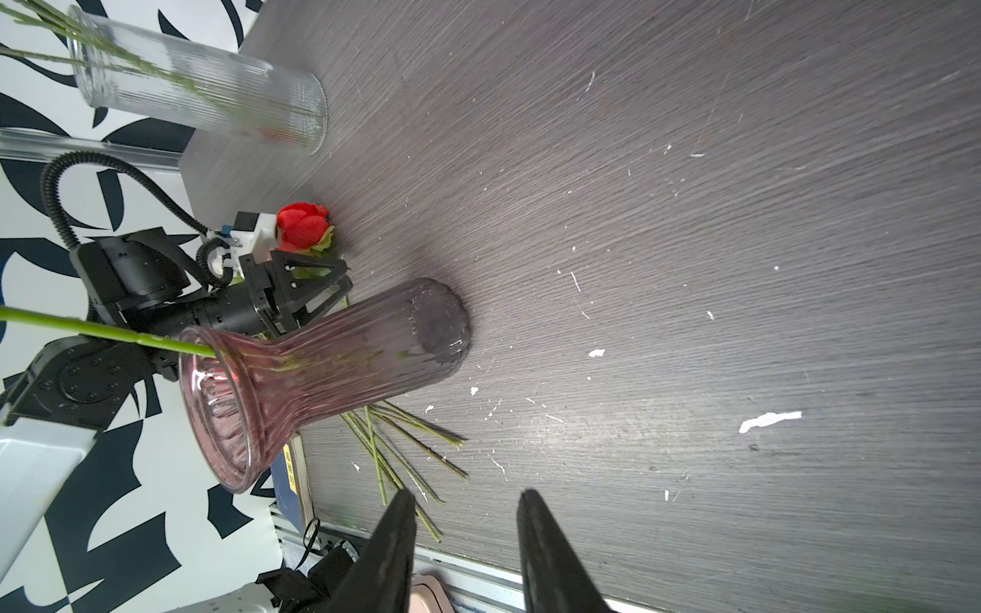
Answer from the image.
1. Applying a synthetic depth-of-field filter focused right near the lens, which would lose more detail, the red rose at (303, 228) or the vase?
The red rose.
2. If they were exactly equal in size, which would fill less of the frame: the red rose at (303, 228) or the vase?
The red rose.
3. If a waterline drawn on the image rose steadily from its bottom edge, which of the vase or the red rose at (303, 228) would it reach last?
The red rose.
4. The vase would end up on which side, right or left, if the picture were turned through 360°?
Left.
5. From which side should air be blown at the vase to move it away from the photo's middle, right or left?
Right.
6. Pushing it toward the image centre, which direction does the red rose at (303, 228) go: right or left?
Right.
